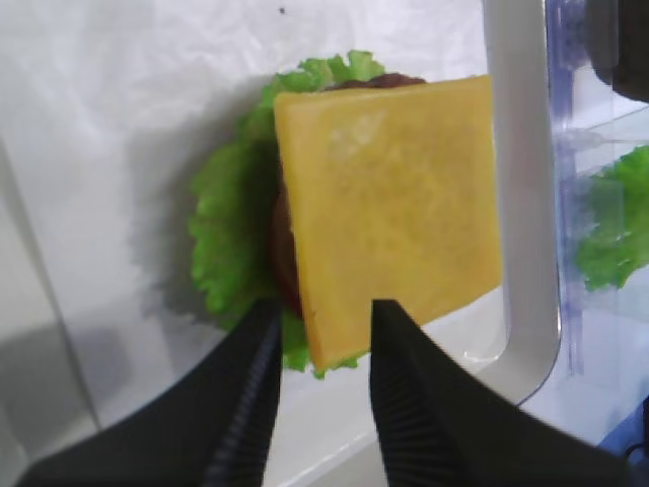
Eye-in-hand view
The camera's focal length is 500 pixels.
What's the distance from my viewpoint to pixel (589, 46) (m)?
0.27
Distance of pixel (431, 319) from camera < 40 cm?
yes
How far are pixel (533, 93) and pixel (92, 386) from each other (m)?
0.22
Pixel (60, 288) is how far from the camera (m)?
0.15
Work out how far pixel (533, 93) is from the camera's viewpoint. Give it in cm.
24
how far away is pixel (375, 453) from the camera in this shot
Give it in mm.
235
